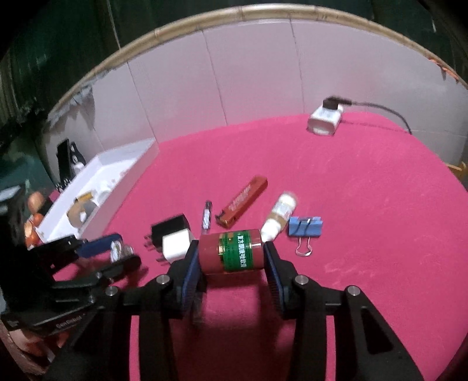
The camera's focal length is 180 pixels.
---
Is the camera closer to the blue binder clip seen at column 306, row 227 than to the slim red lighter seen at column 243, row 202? yes
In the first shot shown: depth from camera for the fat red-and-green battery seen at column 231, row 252 0.101m
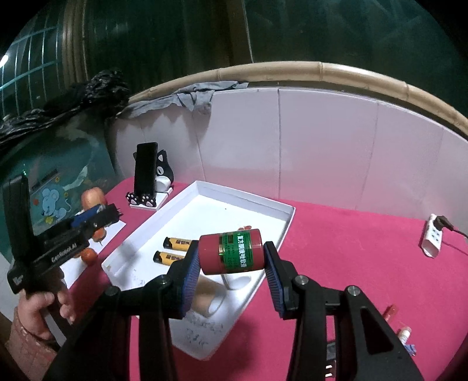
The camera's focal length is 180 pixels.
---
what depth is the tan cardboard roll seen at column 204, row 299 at 0.198m
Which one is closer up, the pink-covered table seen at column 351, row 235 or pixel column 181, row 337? pixel column 181, row 337
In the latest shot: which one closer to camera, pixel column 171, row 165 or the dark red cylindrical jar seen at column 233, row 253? the dark red cylindrical jar seen at column 233, row 253
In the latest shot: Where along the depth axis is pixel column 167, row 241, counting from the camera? 0.322m
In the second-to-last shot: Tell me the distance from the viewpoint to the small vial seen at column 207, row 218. 0.199m
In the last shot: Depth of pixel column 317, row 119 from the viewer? 0.285m
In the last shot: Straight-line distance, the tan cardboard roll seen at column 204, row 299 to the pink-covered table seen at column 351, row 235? 0.291m
